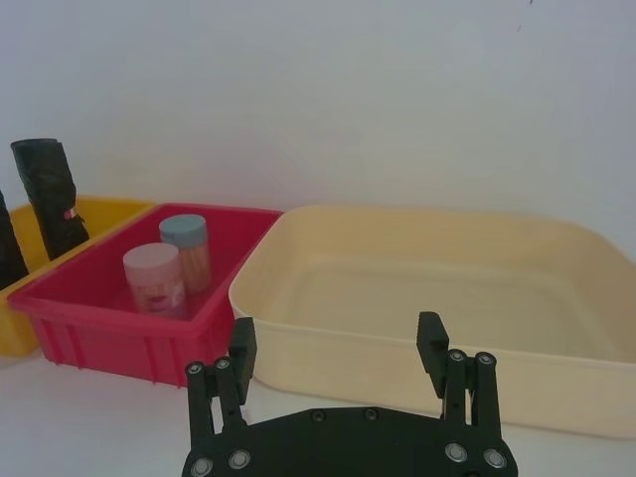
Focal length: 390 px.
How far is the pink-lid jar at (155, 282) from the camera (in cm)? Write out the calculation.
Real size: about 4.6 cm
Edge pixels: (130, 286), (182, 278)
Size in the image = sqrt((182 - 130)^2 + (286 - 278)^2) = 53 px
Depth = focal length * real size / size in the image = 390 * 4.6 / 53 = 33.8 cm
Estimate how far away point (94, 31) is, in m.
0.515
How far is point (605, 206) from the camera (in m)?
0.473
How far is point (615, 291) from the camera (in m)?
0.378
